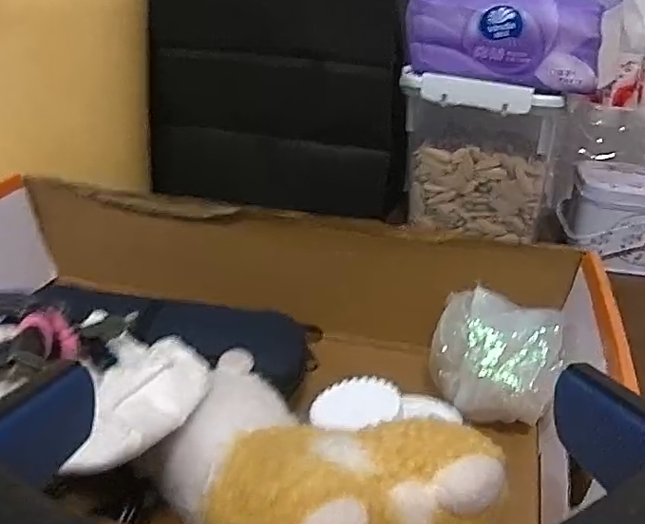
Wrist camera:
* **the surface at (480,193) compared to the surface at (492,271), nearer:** the surface at (492,271)
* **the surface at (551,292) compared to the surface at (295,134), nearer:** the surface at (551,292)
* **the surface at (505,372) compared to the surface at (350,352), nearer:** the surface at (505,372)
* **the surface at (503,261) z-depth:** 34.3 centimetres
